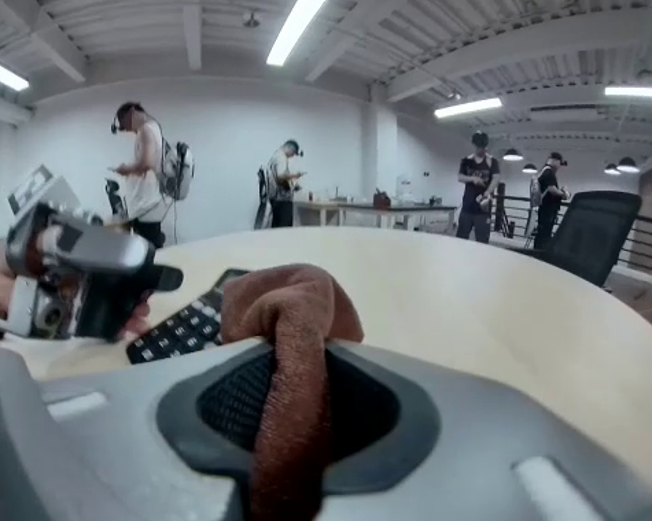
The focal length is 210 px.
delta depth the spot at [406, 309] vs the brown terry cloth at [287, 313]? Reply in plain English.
0.18 m behind.

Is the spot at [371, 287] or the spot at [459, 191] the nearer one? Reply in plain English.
The spot at [371, 287] is nearer the lens.

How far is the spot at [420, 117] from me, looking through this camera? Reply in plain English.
Maybe 3.90 m.

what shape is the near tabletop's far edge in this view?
The far edge is a rounded curve.

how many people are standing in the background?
There are four people standing in the background.

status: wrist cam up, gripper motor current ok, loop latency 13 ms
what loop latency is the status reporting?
The loop latency is 13 ms.

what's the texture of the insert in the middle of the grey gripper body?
black mesh or ribbed texture

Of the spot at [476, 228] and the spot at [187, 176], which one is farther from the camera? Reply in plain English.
It would be the spot at [476, 228].

